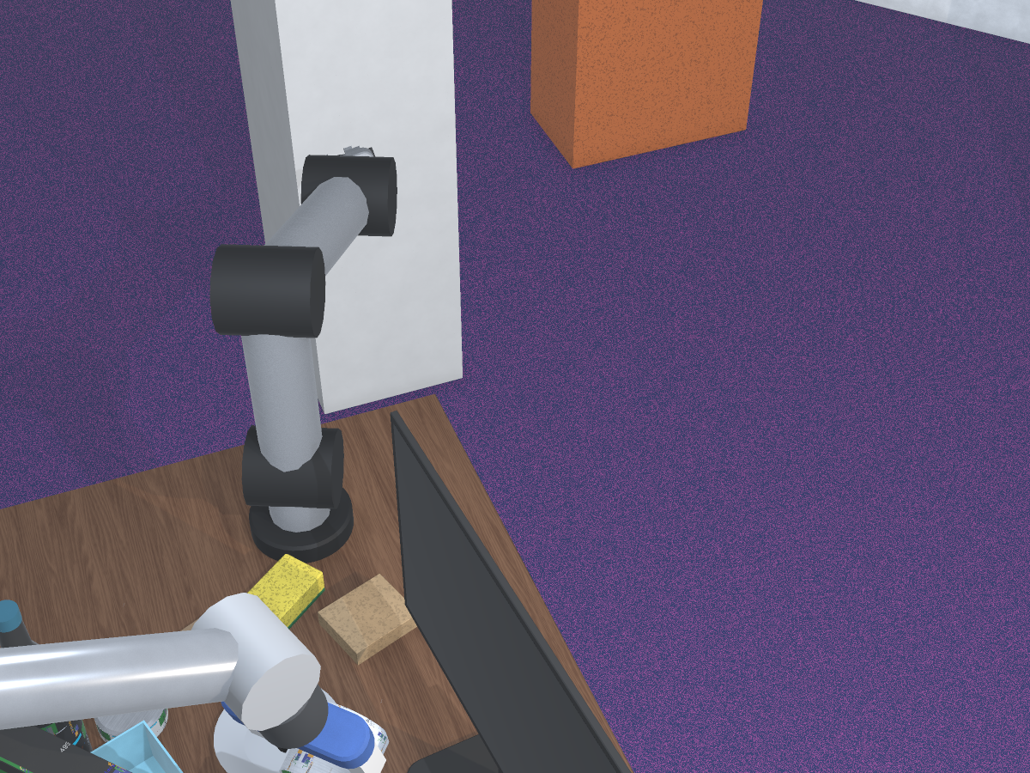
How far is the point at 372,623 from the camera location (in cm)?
183.8

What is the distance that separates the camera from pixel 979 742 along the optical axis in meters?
2.516

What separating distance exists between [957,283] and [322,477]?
6.935 ft

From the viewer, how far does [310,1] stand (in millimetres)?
2477

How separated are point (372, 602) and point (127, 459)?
1.325 metres

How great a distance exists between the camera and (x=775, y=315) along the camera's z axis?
3376 mm

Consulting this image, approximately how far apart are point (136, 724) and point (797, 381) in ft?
6.210

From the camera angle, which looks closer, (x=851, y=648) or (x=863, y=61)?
(x=851, y=648)

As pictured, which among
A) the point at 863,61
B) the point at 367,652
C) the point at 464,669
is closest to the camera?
the point at 464,669

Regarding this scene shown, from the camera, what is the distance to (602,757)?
4.120 feet

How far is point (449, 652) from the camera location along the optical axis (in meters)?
1.641

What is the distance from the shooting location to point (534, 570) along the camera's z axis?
280.0cm

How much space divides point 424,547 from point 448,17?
4.322 feet

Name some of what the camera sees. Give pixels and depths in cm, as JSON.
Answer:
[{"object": "sponge", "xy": [289, 588], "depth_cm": 186.4}]

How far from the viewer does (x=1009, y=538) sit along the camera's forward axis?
2.866m

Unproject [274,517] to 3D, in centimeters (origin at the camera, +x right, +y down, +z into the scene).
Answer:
(-32.7, 17.8, 194.2)

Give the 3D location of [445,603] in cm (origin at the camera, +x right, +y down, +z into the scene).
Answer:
(-7.7, 24.1, 158.6)

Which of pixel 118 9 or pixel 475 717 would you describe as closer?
pixel 475 717
